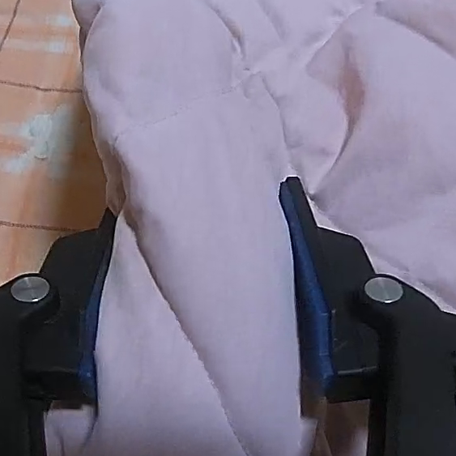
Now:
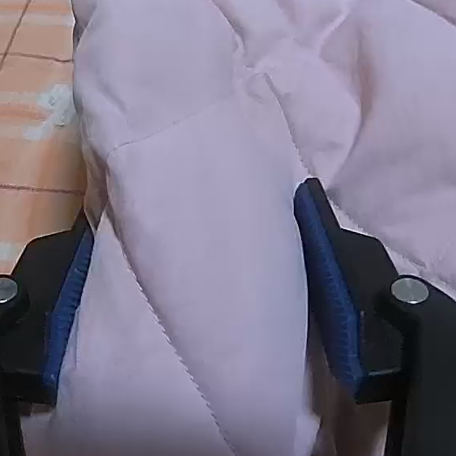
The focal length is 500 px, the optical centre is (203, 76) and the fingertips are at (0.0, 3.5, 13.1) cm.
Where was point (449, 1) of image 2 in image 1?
[431, 21]
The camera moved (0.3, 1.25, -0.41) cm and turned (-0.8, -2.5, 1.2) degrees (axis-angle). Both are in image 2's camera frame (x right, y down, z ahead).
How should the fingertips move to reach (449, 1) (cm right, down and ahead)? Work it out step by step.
Same point in image 1: (431, 21)
Lens distortion: too large to triangulate
Depth by eye ≈ 15.3 cm
Right of the camera ≈ 8.3 cm
Down from the camera ≈ -2.5 cm
From the fingertips = (right, down, depth) - fingertips = (8.3, -2.5, 15.3) - (0.0, 3.5, 13.1) = (8.3, -6.0, 2.2) cm
Between the fingers? no
